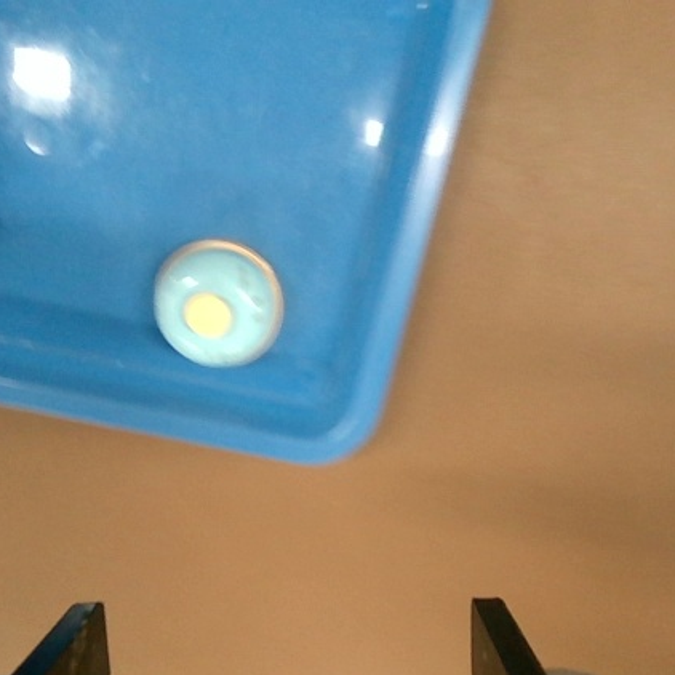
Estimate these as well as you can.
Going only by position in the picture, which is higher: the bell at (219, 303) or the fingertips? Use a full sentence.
In the picture, the bell at (219, 303) appears higher than the fingertips.
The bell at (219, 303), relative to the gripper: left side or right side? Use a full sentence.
To bring the tool in line with the bell at (219, 303), nudge it left.
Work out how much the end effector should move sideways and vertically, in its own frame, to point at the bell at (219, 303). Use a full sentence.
The in-plane displacement from the gripper axis to the bell at (219, 303) amounts to 0.039 meters left and 0.083 meters up.
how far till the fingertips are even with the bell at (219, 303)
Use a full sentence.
In the pointing direction, the distance still to close between the jaws and the bell at (219, 303) is 0.136 meters.
